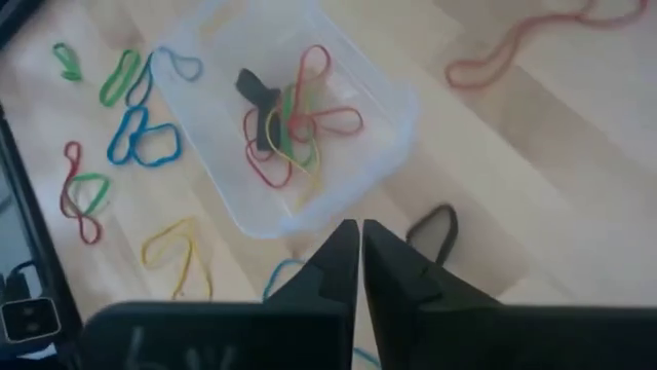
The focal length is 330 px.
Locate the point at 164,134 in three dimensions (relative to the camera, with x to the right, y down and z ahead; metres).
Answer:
(-0.178, -0.054, 0.359)

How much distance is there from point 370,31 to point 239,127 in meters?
0.153

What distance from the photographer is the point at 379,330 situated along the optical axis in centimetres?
8.7

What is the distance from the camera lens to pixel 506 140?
0.248m

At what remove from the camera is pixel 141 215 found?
347 mm

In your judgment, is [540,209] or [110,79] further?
[110,79]

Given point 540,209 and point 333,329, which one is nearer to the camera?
point 333,329

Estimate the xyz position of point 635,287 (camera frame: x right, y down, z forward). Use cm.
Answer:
(19.3, 6.5, 20.7)

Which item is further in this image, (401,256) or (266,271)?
(266,271)

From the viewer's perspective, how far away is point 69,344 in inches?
13.24

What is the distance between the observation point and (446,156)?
10.23 inches

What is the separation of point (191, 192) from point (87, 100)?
0.214m

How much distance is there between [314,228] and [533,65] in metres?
0.214

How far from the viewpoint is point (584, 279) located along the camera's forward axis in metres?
0.216

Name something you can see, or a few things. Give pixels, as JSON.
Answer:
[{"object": "dark band", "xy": [440, 228]}]

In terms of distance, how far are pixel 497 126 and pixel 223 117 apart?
0.826 feet

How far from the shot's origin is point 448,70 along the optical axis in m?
0.273

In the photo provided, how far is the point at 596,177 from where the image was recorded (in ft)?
0.738
